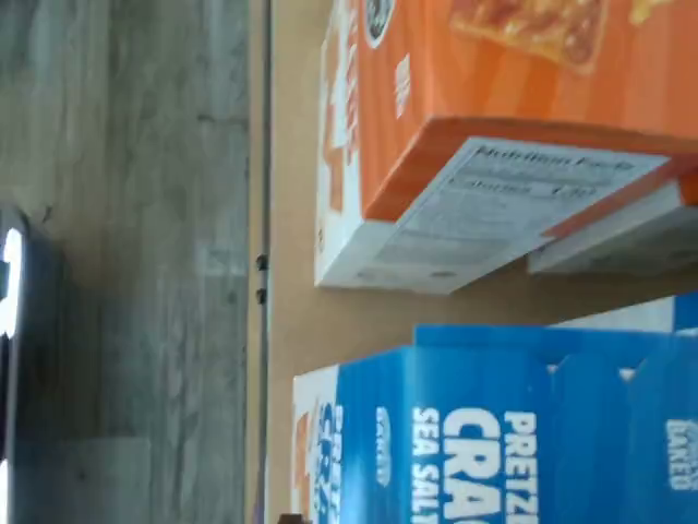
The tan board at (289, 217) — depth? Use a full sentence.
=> The distance between the lens and the tan board at (289, 217) is 346 mm.
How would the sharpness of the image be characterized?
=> Somewhat soft and blurry.
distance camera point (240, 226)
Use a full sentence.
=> Along the camera's viewing axis, point (240, 226) is 1080 mm out.
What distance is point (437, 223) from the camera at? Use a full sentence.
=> Point (437, 223) is at a depth of 214 mm.
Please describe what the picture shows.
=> The picture shows orange and blue snack boxes on a tan surface, with a greyish wood-look floor visible to the left.
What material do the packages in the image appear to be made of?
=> The packages appear to be made of printed cardboard.
